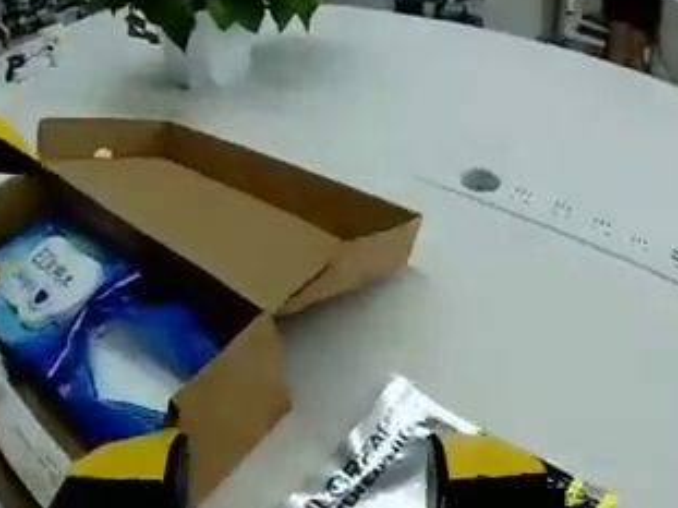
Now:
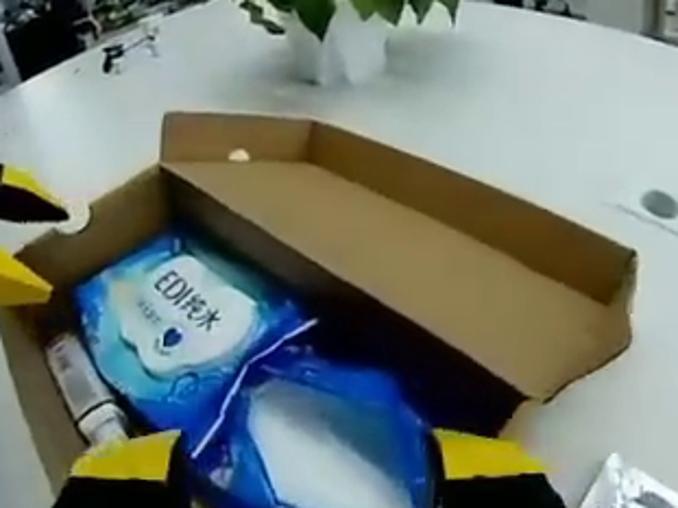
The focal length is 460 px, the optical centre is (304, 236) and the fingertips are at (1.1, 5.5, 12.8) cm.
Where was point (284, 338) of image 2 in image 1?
[114, 287]
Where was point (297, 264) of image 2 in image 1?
[129, 234]
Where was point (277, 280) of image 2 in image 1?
[117, 247]
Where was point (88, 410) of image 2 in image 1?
out of view
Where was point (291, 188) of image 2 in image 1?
[137, 177]
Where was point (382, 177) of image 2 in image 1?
[210, 164]
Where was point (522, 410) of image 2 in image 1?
[259, 323]
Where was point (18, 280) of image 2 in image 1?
out of view
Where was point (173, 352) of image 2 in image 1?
[41, 307]
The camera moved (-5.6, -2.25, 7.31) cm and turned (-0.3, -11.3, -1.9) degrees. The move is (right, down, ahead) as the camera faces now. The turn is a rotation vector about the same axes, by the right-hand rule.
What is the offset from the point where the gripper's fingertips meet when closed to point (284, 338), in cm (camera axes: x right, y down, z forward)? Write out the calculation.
In image 1: (114, 287)
Lens distortion: too large to triangulate
Depth ≈ 22.3 cm
Right of the camera = (x − centre x) × depth / focal length = (284 − 304) × 22.3 / 460 = -1.0 cm
Down from the camera = (y − centre y) × depth / focal length = (338 − 236) × 22.3 / 460 = 4.9 cm
From the fingertips = (right, down, depth) − fingertips = (-1.0, 4.9, 22.3) − (1.1, 5.5, 12.8) = (-2.1, -0.6, 9.5) cm
Would the fingertips close on that exact spot? no
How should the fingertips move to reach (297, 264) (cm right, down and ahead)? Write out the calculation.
In image 1: (129, 234)
Lens distortion: too large to triangulate
Depth ≈ 22.8 cm
Right of the camera = (x − centre x) × depth / focal length = (297 − 304) × 22.8 / 460 = -0.3 cm
Down from the camera = (y − centre y) × depth / focal length = (264 − 236) × 22.8 / 460 = 1.4 cm
From the fingertips = (right, down, depth) − fingertips = (-0.3, 1.4, 22.8) − (1.1, 5.5, 12.8) = (-1.4, -4.1, 10.0) cm
Would the fingertips close on that exact spot? no
